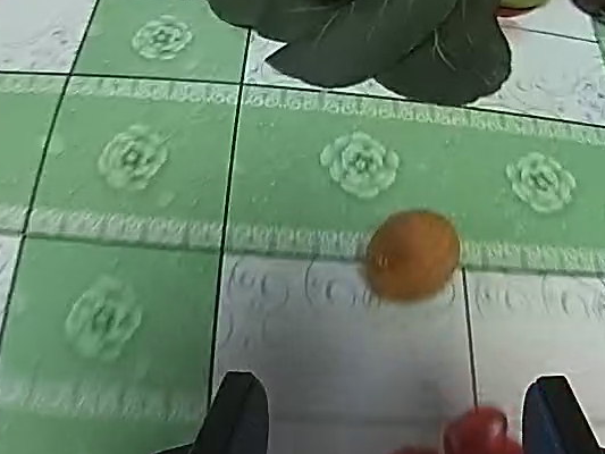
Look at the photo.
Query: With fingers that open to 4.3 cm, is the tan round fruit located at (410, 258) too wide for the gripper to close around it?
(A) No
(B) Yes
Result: (A) No
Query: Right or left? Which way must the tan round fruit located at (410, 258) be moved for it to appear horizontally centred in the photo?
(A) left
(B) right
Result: (A) left
